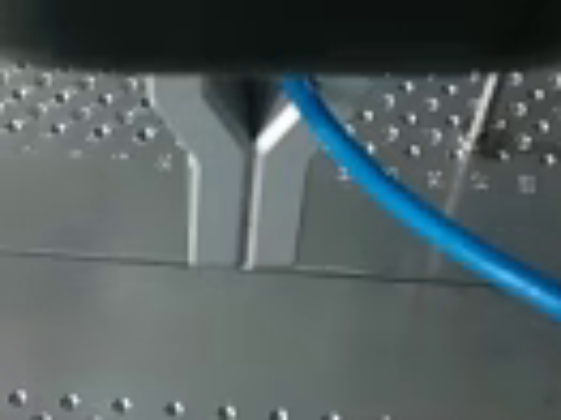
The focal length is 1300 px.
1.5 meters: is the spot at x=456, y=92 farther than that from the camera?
no
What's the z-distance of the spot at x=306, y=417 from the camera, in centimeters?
50.0 centimeters
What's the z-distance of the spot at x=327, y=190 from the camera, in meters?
0.573 meters
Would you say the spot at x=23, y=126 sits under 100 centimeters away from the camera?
yes
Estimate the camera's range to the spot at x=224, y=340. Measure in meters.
0.518 meters
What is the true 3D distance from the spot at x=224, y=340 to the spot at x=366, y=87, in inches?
6.2 inches
